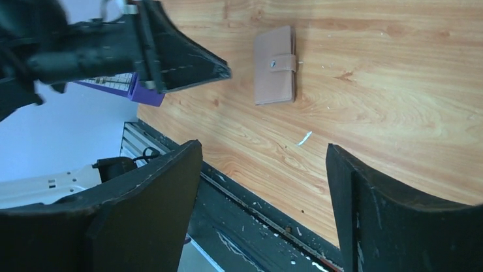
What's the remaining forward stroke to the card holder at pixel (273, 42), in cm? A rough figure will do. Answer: 25 centimetres
